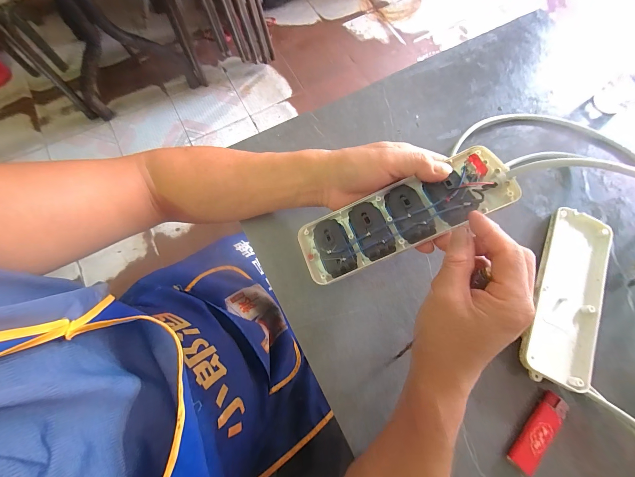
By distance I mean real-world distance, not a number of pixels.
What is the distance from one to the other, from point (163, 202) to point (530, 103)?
514 millimetres

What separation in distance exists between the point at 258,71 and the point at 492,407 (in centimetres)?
149.5

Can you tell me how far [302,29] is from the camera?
4.656 feet

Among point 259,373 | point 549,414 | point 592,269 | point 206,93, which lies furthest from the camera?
point 206,93

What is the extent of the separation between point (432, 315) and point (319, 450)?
371mm

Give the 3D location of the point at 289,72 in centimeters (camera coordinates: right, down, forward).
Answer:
(-13.8, -82.9, 134.2)

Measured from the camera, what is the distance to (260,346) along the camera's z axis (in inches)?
17.72

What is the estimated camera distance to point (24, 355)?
0.192 metres

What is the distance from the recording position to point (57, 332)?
0.207m

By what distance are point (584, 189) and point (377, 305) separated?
315mm

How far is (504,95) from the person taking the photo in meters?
0.399

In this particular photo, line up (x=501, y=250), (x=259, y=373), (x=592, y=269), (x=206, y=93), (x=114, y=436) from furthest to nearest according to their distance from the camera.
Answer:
(x=206, y=93)
(x=259, y=373)
(x=592, y=269)
(x=114, y=436)
(x=501, y=250)

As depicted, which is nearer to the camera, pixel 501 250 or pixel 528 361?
pixel 501 250

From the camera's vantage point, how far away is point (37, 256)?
0.701 feet

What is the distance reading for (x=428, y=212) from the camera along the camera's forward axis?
9.96 inches

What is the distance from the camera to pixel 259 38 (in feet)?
3.795

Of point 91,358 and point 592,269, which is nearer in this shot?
point 91,358

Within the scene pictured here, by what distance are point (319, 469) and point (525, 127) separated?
59.9cm

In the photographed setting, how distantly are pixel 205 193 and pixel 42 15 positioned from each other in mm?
1887

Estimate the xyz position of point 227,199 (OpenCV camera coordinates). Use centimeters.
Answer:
(-10.0, -4.3, 29.9)

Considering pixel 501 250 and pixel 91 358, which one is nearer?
pixel 501 250

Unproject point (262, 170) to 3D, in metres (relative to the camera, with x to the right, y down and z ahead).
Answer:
(-0.059, -0.073, 0.286)

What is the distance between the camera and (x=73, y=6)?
886mm
